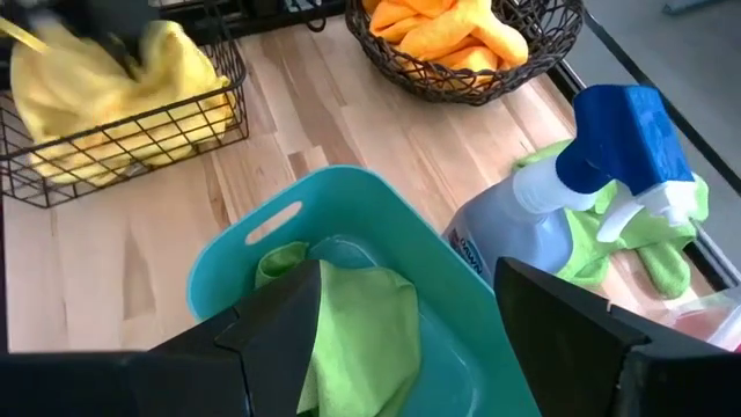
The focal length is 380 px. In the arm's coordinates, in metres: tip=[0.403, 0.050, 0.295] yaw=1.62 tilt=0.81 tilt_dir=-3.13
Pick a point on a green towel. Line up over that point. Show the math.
Green towel: at (379, 308)
Going straight down, the gripper lands at: (378, 354)
Error right in the image: about 0.001 m
Error up in the image: about 0.044 m
Image right, in the arm's axes = (cos(yaw), sin(yaw)) = (cos(1.62), sin(1.62)) = (-0.049, 0.999)
Image up, in the arm's axes = (-sin(yaw), cos(yaw)) = (-0.999, -0.049)
Move = error right * image right + error up * image up = 0.001 * (-0.049, 0.999) + 0.044 * (-0.999, -0.049) = (-0.044, -0.001) m
Goal = tip + move = (0.403, 0.050) + (-0.044, -0.001) = (0.359, 0.049) m
Length of the move = sqrt((-0.044)^2 + (-0.001)^2) = 0.044 m
Lined up before moving (within 0.02 m)? 0.044 >= 0.02, so no
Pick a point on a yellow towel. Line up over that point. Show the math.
Yellow towel: at (75, 92)
Going straight down, the gripper lands at: (378, 354)
Error right in the image: about -0.316 m
Error up in the image: about 0.244 m
Image right, in the arm's axes = (cos(yaw), sin(yaw)) = (cos(1.62), sin(1.62)) = (-0.049, 0.999)
Image up, in the arm's axes = (-sin(yaw), cos(yaw)) = (-0.999, -0.049)
Move = error right * image right + error up * image up = -0.316 * (-0.049, 0.999) + 0.244 * (-0.999, -0.049) = (-0.228, -0.328) m
Goal = tip + move = (0.403, 0.050) + (-0.228, -0.328) = (0.175, -0.278) m
Length of the move = sqrt((-0.228)^2 + (-0.328)^2) = 0.399 m
Lined up before moving (within 0.02 m)? 0.399 >= 0.02, so no
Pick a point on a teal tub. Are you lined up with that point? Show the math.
Teal tub: at (364, 229)
Going straight down, the gripper lands at: (378, 354)
Error right in the image: about -0.016 m
Error up in the image: about 0.132 m
Image right, in the arm's axes = (cos(yaw), sin(yaw)) = (cos(1.62), sin(1.62)) = (-0.049, 0.999)
Image up, in the arm's axes = (-sin(yaw), cos(yaw)) = (-0.999, -0.049)
Move = error right * image right + error up * image up = -0.016 * (-0.049, 0.999) + 0.132 * (-0.999, -0.049) = (-0.131, -0.022) m
Goal = tip + move = (0.403, 0.050) + (-0.131, -0.022) = (0.272, 0.028) m
Length of the move = sqrt((-0.131)^2 + (-0.022)^2) = 0.133 m
Lined up (within 0.02 m)? 0.133 >= 0.02, so no
